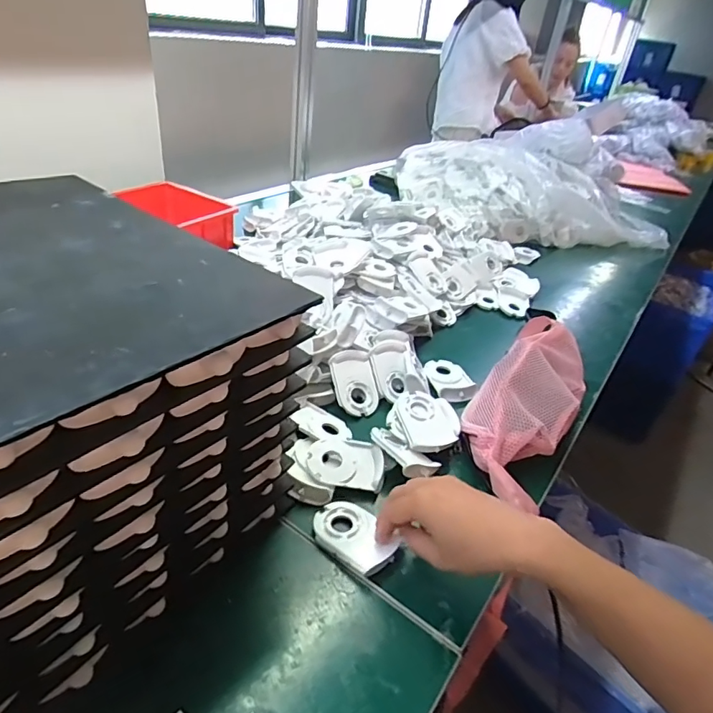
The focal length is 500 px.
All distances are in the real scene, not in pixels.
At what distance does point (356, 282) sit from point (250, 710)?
22.31 inches

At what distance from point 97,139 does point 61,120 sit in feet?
0.286

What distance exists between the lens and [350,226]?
3.107 feet

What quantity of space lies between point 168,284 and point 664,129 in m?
2.245

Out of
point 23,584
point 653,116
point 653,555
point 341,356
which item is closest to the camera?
point 23,584

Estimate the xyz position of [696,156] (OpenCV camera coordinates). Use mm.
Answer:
(1301, -765, 1904)

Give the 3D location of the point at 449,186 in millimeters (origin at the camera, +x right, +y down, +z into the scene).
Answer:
(223, -407, 1193)

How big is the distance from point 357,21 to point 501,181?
5.472 feet

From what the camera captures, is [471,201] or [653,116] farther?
[653,116]

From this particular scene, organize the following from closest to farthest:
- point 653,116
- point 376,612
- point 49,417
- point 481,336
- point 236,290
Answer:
point 49,417 → point 236,290 → point 376,612 → point 481,336 → point 653,116

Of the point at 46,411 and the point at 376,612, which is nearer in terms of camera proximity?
the point at 46,411

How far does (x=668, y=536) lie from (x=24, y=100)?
219.9 centimetres

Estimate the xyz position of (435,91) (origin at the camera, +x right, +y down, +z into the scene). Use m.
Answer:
(0.344, -1.160, 2.176)

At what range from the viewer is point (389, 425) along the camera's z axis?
585 millimetres

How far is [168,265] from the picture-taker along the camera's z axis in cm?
37.8

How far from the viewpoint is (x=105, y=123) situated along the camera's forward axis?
1.279 m

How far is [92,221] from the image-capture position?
425 millimetres

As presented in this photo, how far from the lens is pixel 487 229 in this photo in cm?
113.1

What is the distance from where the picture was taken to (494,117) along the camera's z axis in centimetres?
213.9

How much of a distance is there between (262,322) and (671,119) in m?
2.278

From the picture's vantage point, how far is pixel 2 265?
1.125ft

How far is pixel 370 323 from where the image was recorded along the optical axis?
2.415 ft

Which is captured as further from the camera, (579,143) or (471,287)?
(579,143)
